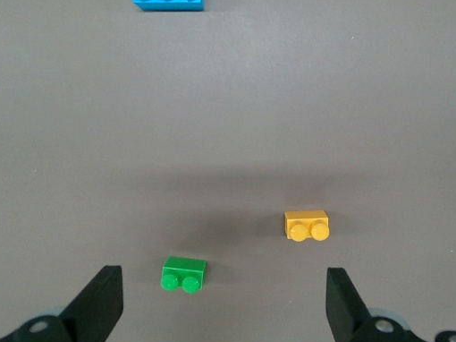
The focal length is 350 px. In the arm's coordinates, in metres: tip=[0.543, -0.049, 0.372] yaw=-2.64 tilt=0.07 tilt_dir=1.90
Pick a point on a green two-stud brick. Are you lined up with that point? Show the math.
Green two-stud brick: at (183, 274)
Spot straight below the gripper: (244, 145)
Error right in the image: about -0.096 m
Error up in the image: about -0.189 m
Image right, in the arm's axes = (cos(yaw), sin(yaw)) = (cos(-2.64), sin(-2.64)) = (-0.877, -0.481)
Image up, in the arm's axes = (-sin(yaw), cos(yaw)) = (0.481, -0.877)
Move = error right * image right + error up * image up = -0.096 * (-0.877, -0.481) + (-0.189) * (0.481, -0.877) = (-0.007, 0.212) m
New position = tip + move = (0.543, -0.049) + (-0.007, 0.212) = (0.536, 0.163) m
Length of the move = sqrt((-0.007)^2 + 0.212^2) = 0.212 m
Lined up (within 0.02 m)? 0.212 >= 0.02, so no
